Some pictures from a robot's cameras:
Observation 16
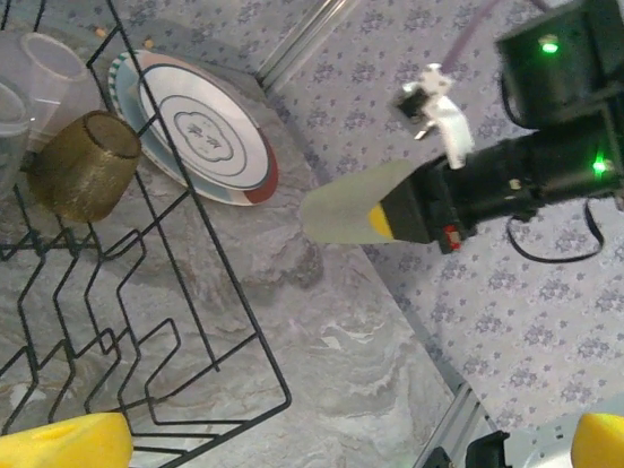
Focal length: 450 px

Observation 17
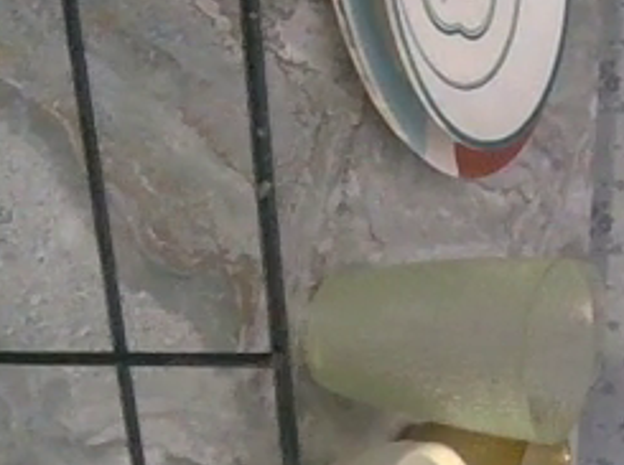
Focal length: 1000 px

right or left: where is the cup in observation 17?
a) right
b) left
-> a)
